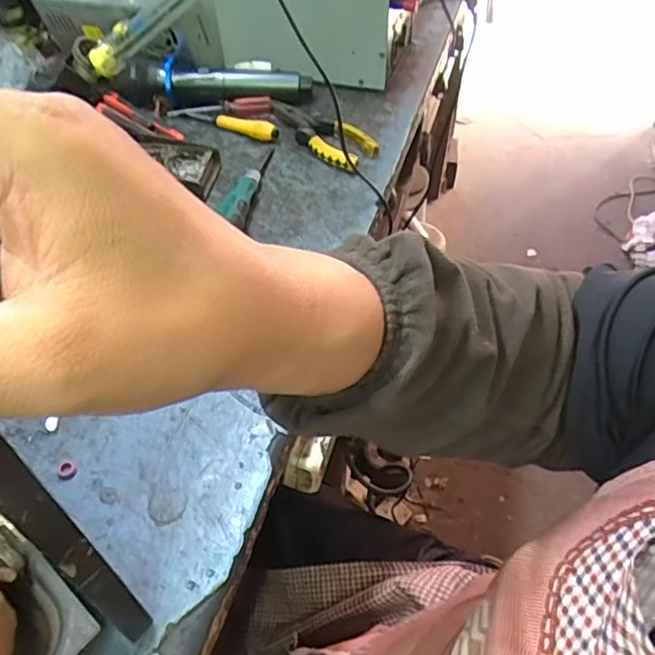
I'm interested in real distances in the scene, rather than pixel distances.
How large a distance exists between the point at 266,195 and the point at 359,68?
0.261 m

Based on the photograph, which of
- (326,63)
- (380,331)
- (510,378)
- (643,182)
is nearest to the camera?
(380,331)

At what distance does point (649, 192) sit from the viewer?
2.064m

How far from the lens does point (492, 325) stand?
272 millimetres

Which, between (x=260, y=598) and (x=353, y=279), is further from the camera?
(x=260, y=598)

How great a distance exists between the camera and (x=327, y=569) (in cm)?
63.6

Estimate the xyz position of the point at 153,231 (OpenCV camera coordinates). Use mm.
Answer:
(-47, -26, 159)

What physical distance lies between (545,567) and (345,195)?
0.413 metres

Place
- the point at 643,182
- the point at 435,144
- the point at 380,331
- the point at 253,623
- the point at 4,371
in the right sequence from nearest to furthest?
the point at 4,371, the point at 380,331, the point at 253,623, the point at 435,144, the point at 643,182

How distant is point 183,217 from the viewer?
17.0 centimetres

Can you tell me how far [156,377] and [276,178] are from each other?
48.9cm

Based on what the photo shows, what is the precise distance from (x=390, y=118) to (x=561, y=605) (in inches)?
22.85

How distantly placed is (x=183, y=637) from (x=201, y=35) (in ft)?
2.156

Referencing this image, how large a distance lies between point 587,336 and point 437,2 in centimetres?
84.3

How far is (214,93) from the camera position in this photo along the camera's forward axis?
2.328 feet

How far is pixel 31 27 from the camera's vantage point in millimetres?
754

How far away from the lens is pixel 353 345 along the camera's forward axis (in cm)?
21.3

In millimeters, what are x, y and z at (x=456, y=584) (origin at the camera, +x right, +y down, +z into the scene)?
(113, 226, 519)

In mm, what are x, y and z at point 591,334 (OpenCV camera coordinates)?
(137, 4, 306)

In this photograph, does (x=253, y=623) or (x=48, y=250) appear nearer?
(x=48, y=250)

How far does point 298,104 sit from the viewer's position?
72.1 centimetres

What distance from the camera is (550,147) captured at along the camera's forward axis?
2.306 meters

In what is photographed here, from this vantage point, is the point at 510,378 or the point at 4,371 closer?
the point at 4,371
